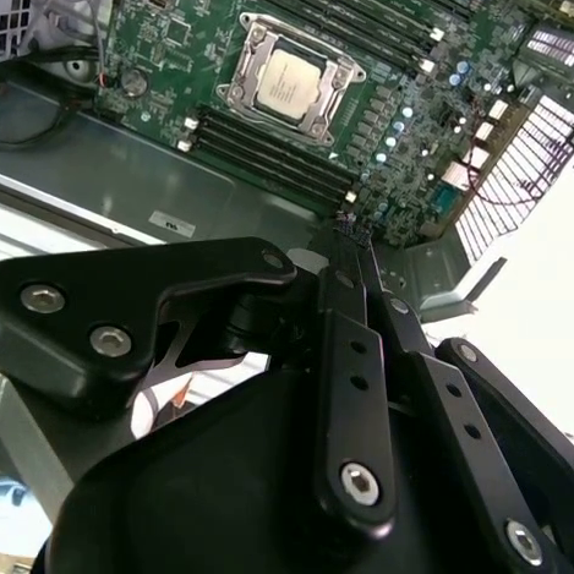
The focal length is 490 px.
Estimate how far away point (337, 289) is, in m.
0.116
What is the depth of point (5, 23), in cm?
34.6
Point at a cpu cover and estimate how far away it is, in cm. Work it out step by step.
Position in the image: (326, 103)
Endpoints: (269, 119), (308, 35)
Size in pixels = sqrt((308 - 269)^2 + (119 - 35)^2) = 93 px
Actual size: about 6.8 cm
Distance = focal length * actual size / size in pixels = 490 * 6.8 / 93 = 35.8 cm
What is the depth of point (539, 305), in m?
0.489
